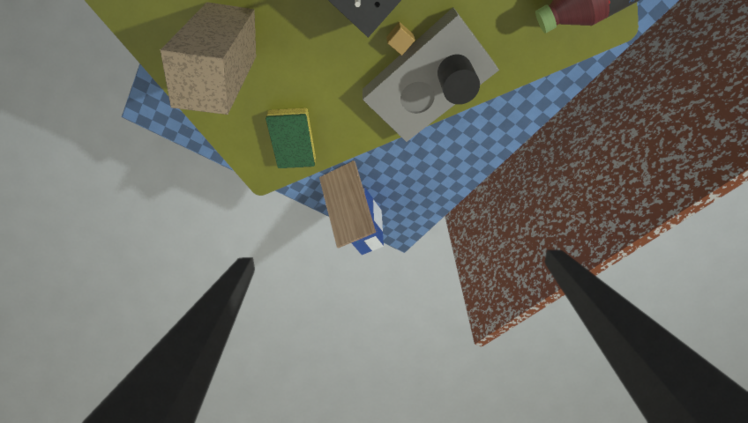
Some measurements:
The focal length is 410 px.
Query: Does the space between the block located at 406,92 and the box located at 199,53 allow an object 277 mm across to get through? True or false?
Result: False
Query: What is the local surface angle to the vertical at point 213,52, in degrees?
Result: 0
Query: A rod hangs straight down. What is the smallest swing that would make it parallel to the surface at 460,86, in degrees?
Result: 90
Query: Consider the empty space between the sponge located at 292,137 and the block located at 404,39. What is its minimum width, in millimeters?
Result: 156
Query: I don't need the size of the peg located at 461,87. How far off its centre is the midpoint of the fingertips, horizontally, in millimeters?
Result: 156
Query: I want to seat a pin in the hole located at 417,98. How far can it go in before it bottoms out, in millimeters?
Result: 6
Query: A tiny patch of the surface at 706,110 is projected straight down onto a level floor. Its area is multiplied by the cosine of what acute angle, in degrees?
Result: 90
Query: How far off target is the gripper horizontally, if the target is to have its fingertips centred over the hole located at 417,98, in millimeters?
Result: 161
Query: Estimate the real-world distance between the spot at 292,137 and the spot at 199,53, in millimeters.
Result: 228
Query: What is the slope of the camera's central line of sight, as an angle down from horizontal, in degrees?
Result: 48
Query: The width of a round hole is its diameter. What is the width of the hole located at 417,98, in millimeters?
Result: 48
